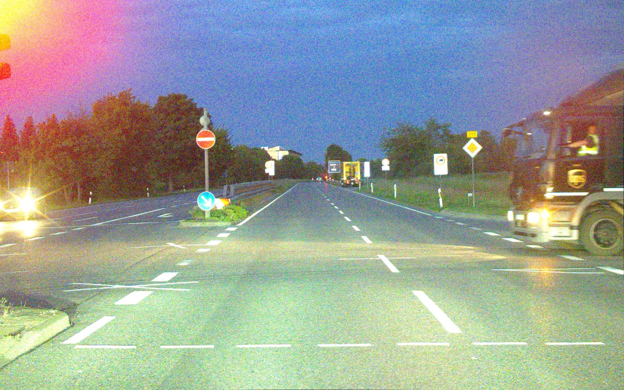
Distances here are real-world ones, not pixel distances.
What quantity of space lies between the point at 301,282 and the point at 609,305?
15.2 feet

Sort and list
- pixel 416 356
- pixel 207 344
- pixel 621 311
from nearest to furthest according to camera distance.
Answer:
1. pixel 416 356
2. pixel 207 344
3. pixel 621 311

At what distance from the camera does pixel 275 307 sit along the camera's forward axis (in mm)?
13072

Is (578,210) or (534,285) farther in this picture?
(578,210)

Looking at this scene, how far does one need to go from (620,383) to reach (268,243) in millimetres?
17662

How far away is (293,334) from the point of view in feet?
35.5

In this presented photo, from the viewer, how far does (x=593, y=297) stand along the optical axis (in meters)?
14.2

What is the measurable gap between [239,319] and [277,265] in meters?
7.32

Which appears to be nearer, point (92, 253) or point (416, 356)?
point (416, 356)

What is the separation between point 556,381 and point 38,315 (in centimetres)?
539

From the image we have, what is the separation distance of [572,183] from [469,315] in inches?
397

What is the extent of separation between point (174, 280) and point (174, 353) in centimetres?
693

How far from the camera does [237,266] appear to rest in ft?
62.5

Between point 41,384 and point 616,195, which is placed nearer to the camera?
point 41,384

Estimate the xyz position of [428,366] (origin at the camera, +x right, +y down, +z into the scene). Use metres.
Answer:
(0.96, 1.40, 8.96)

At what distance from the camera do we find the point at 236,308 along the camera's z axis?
13.0 meters

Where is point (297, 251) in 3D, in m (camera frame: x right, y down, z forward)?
(-0.26, 1.23, 22.71)

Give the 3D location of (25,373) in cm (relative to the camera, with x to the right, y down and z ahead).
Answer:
(-220, 140, 862)

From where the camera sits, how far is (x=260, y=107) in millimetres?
35175

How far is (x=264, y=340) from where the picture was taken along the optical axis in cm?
1044

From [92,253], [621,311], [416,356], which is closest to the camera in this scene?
[416,356]

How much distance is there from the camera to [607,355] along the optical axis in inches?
378

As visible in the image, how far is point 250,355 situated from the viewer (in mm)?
9548
